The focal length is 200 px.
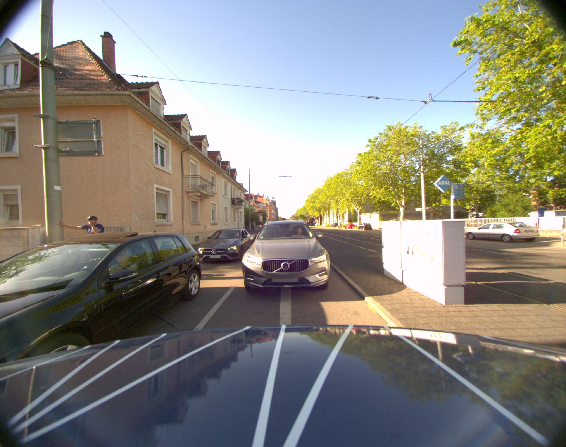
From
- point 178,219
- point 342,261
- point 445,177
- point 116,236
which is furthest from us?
point 445,177

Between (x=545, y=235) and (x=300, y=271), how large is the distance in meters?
22.2

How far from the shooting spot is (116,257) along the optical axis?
2.70m

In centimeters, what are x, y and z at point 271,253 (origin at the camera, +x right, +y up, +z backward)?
(-27, -61, -430)

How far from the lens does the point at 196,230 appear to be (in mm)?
16079

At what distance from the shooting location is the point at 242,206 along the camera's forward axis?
2906 cm

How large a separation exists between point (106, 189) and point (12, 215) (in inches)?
206

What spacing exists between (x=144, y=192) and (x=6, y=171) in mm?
5791

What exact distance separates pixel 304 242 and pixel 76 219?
10.7 meters

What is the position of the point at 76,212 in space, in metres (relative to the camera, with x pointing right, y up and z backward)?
(-9.65, 0.61, -9.23)

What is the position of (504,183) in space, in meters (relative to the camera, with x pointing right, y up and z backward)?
(42.77, 8.13, -38.57)

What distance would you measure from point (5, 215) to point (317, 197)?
7503 centimetres

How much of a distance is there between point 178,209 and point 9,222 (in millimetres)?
7291

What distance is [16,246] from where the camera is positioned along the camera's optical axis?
19.0 ft

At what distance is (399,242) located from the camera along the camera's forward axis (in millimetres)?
4443

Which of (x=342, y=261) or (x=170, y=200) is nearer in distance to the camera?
(x=342, y=261)

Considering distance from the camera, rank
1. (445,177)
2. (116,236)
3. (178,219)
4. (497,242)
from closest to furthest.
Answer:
1. (116,236)
2. (178,219)
3. (497,242)
4. (445,177)

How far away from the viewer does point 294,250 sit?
456 cm

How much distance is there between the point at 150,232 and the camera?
420 inches

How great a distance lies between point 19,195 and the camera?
9.22m

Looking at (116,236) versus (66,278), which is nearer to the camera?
(66,278)

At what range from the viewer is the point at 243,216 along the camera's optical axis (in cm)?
3334
